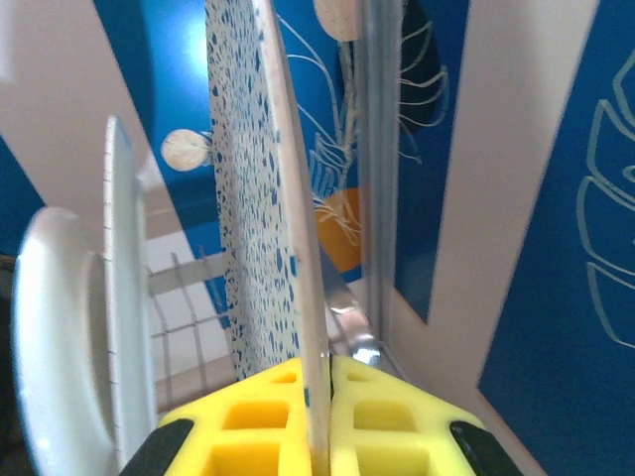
Point (146, 349) sits 17.9 centimeters from the camera.
The depth at the pale plates located at (60, 337) is 19.6 centimeters.
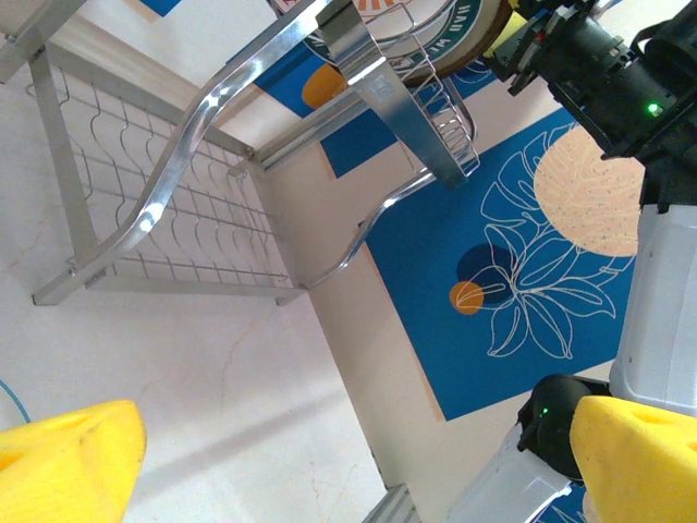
The dish rack located at (169, 175) sits 33.2 centimeters from the camera.
The depth at point (56, 388) is 35.9 centimeters.
